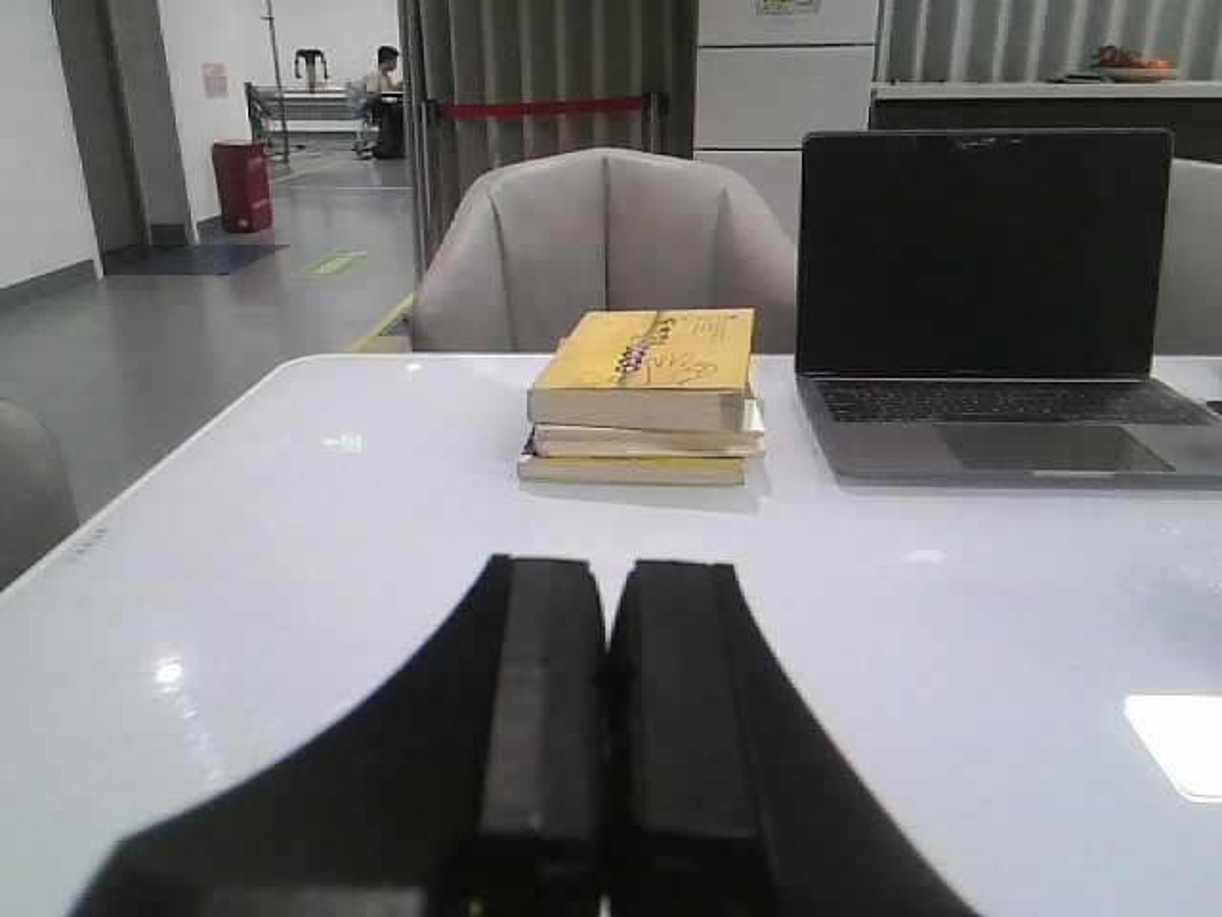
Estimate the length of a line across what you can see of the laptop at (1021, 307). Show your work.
True span ≈ 29.7 cm
Edge pixels: (799, 307), (1156, 307)
Span in the image = 1156 - 799 = 357 px
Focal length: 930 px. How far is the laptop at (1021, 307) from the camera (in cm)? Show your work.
Distance from the camera = focal length * true span / span in the image = 930 * 29.7 / 357 = 77.4 cm
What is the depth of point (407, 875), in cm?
6.3
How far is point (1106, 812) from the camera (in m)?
0.353
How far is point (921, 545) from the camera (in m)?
0.547
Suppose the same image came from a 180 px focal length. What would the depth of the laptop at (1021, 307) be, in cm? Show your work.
Distance from the camera = focal length * true span / span in the image = 180 * 29.7 / 357 = 15.0 cm
